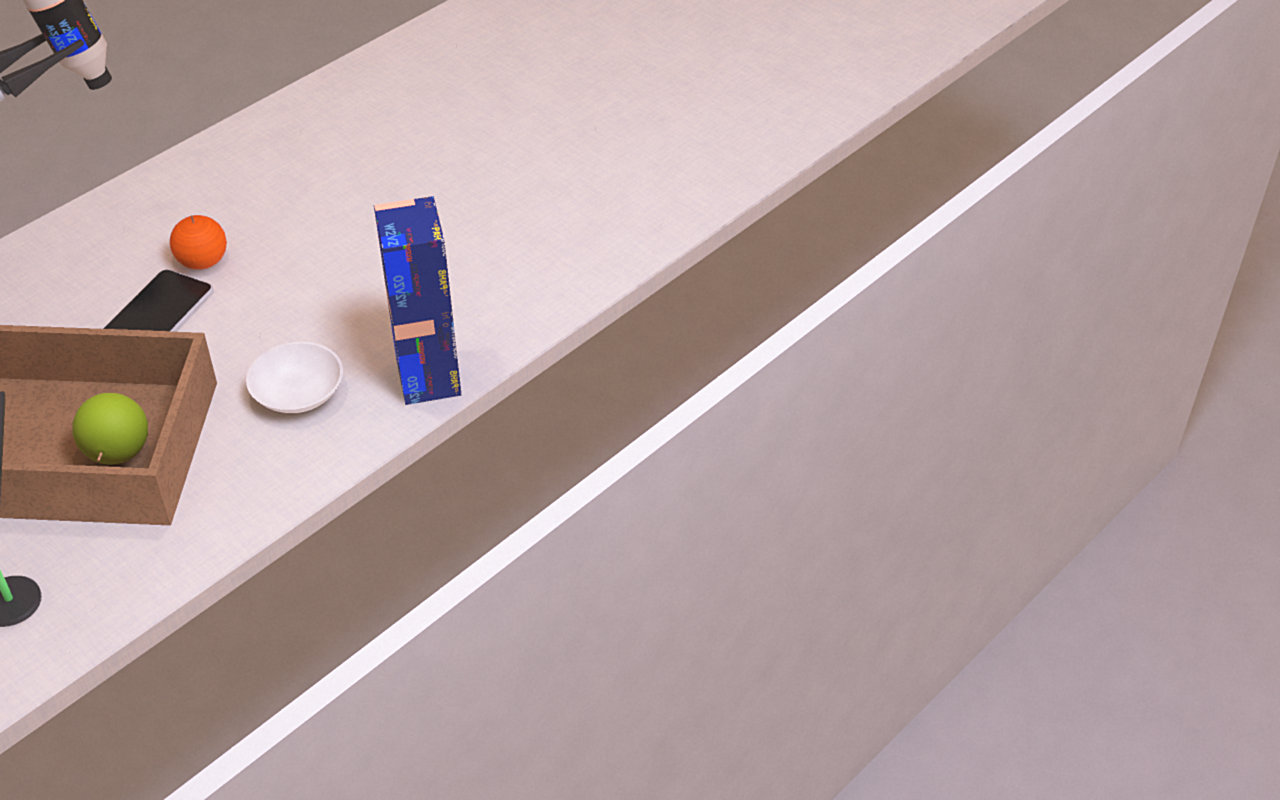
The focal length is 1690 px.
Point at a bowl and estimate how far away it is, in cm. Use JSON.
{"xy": [294, 377], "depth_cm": 182.3}
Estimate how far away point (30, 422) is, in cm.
177.8
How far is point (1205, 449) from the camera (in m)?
2.751
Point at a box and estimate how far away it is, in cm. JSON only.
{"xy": [419, 298], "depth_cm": 169.7}
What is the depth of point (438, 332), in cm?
173.6
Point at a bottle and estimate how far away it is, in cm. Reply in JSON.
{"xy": [69, 29], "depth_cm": 192.4}
